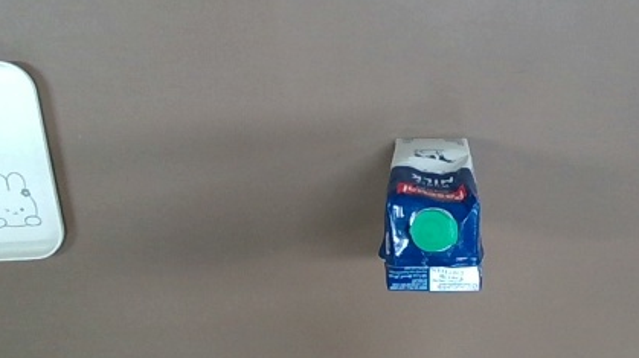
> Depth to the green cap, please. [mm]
432 millimeters
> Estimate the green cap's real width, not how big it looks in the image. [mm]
34 millimeters
